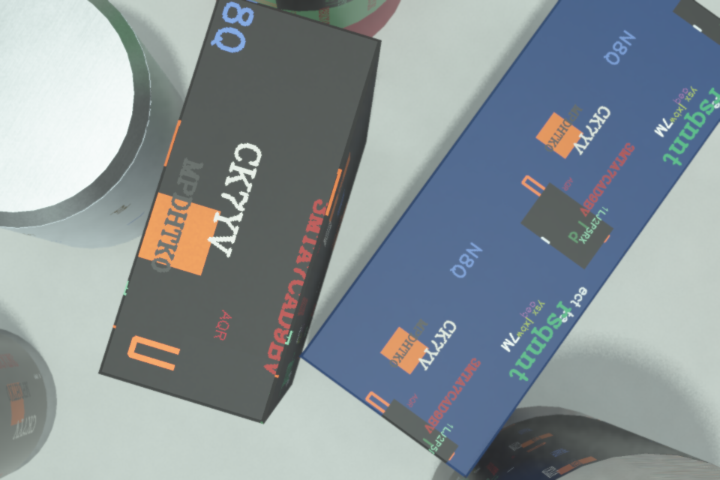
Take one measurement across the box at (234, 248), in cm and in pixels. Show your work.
Actual size ≈ 9.2 cm
Edge pixels: (188, 400), (305, 17)
Size in pixels = √((305 - 188)² + (400 - 17)²) = 400 px
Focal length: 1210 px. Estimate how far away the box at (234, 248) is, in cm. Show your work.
Distance = focal length × actual size / size in pixels = 1210 × 9.2 / 400 = 27.8 cm
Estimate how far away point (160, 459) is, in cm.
43.8
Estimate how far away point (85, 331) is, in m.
0.44
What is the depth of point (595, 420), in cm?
39.0
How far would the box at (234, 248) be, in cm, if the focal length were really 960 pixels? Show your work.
Distance = focal length × actual size / size in pixels = 960 × 9.2 / 400 = 22.1 cm
